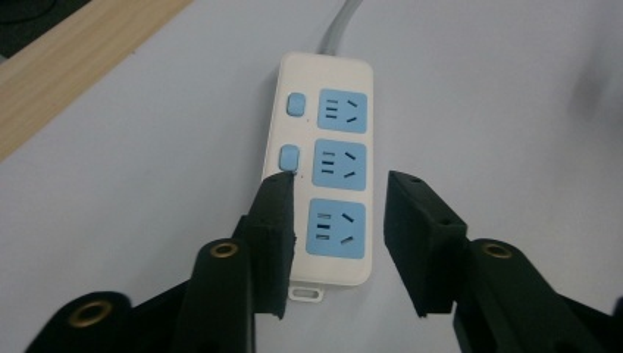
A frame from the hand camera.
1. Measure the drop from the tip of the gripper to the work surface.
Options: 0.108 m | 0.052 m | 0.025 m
0.108 m
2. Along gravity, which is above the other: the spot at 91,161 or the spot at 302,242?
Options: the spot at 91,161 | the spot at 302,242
the spot at 302,242
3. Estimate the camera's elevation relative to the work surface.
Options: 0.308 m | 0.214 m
0.214 m
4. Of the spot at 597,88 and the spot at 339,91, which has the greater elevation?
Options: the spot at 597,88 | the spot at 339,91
the spot at 339,91
